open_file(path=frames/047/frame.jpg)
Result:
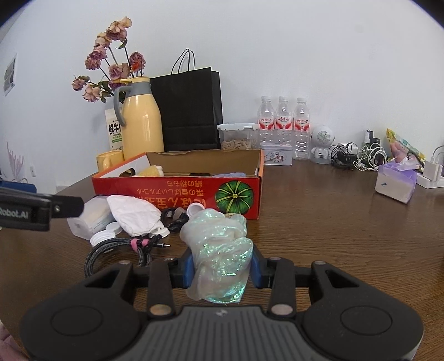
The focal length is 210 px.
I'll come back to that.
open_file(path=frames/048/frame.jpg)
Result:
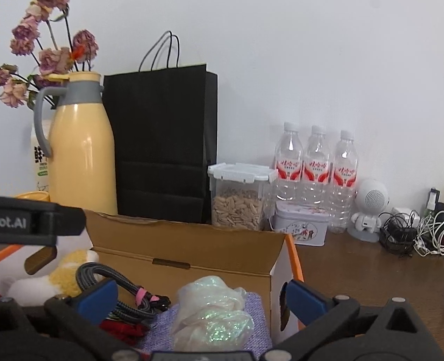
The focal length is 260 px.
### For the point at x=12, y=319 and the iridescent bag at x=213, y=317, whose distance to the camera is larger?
The iridescent bag at x=213, y=317.

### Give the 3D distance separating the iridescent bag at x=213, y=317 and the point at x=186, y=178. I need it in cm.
37.2 centimetres.

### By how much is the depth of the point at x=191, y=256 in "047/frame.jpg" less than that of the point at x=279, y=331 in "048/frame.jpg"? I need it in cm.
10.0 centimetres.

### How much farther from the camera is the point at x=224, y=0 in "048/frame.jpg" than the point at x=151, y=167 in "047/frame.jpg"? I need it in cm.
8.1 centimetres.

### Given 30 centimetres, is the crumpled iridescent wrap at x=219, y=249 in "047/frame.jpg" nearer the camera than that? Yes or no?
Yes.

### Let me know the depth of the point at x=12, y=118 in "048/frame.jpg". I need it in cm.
71.2 centimetres.

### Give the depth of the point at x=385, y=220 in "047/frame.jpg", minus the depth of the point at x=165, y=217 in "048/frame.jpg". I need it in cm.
-24.3 centimetres.

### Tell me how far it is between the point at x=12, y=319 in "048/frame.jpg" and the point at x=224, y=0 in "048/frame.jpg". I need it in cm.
69.3 centimetres.

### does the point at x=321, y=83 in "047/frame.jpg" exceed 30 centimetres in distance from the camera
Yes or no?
Yes.

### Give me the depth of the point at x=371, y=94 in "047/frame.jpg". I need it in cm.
55.8 centimetres.

